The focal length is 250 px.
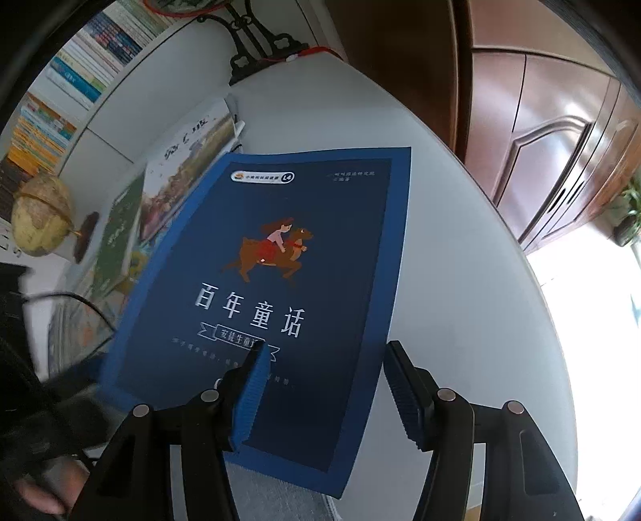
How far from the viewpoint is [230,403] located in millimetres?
71

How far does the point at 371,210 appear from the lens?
0.146 metres

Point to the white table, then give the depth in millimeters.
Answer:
(460,280), 118 millimeters

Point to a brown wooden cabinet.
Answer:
(561, 140)

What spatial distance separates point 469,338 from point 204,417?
122mm

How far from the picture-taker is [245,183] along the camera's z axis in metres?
0.182

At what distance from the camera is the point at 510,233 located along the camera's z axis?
11.5cm

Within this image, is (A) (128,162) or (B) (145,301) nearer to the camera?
(B) (145,301)

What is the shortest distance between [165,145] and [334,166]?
1.084ft

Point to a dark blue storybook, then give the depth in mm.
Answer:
[281, 287], 144 mm

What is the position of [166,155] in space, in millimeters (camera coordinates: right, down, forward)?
(-236, -192, 279)

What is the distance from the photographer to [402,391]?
3.43 inches

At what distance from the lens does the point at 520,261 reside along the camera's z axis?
0.354ft

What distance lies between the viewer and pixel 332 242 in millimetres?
145

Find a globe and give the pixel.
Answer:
(40, 220)

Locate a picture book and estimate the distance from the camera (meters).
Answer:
[188,168], 0.232 meters

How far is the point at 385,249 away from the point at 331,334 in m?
0.056

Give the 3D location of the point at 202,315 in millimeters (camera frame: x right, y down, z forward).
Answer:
(-77, 21, 145)

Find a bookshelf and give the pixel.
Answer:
(81, 72)

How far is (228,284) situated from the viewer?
15.1 centimetres

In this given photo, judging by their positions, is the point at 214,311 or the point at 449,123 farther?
the point at 449,123

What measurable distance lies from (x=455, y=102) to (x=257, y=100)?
0.784 ft

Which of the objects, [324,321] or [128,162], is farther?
[128,162]
